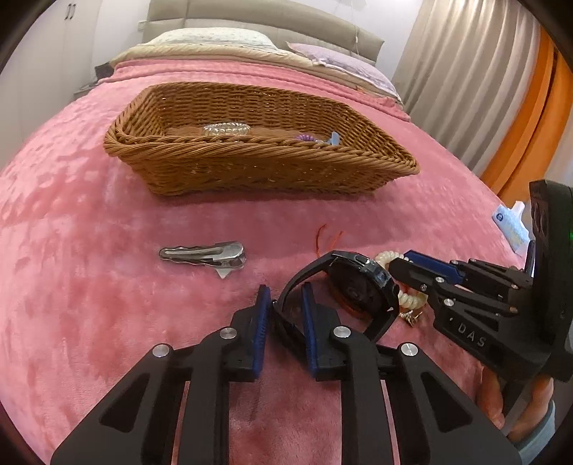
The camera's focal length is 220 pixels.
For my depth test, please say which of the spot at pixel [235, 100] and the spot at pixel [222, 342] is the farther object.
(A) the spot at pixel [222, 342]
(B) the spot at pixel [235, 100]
(B) the spot at pixel [235, 100]
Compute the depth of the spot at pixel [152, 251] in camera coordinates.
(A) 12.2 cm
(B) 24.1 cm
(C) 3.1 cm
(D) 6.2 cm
(A) 12.2 cm
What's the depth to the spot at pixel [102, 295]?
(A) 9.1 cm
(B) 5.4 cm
(A) 9.1 cm
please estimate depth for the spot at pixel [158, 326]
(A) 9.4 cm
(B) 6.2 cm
(A) 9.4 cm
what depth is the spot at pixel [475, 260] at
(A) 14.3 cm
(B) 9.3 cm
(A) 14.3 cm
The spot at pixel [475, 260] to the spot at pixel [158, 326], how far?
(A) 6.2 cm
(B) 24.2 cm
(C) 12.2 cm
(B) 24.2 cm
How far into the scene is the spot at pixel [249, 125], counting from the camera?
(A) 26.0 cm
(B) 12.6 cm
(A) 26.0 cm
